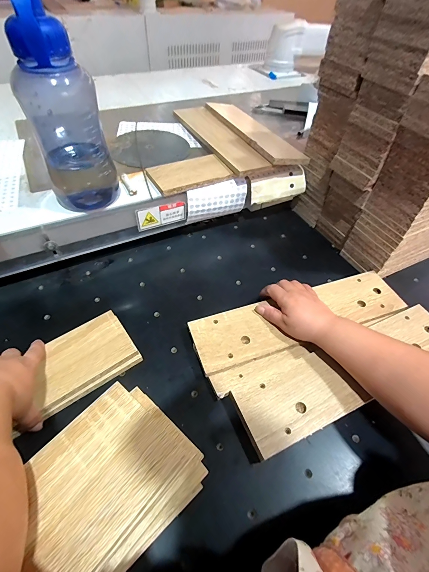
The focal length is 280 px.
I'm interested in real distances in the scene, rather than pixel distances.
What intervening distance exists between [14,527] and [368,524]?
248mm

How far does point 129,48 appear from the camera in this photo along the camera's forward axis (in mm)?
1730

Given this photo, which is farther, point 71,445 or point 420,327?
point 420,327

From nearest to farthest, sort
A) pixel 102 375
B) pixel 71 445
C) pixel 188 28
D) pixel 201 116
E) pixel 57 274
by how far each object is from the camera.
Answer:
pixel 71 445, pixel 102 375, pixel 57 274, pixel 201 116, pixel 188 28

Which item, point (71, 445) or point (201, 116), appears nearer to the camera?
point (71, 445)

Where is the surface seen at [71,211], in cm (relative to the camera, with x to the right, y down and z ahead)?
(-24.7, -12.8, 48.5)

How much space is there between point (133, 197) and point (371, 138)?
0.418 meters

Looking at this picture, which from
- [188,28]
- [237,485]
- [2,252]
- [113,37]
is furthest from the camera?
[188,28]

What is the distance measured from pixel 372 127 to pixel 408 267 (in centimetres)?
29.7

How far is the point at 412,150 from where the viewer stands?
0.422 metres

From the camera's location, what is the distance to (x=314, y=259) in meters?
0.603

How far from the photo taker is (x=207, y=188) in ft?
1.828

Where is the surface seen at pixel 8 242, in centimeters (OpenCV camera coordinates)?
(-33.2, -7.0, 45.4)

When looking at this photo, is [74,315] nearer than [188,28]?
Yes

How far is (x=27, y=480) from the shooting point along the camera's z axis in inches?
8.17

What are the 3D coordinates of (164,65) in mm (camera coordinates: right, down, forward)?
(-349, -1526, 1948)

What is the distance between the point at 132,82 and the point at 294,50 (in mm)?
564

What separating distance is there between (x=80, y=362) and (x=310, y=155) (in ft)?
1.919

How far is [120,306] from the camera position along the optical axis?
0.495 m

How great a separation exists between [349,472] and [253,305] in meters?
0.256

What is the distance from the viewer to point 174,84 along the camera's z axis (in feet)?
2.909

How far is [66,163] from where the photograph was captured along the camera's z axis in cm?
44.6

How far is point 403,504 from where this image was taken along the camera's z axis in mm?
237
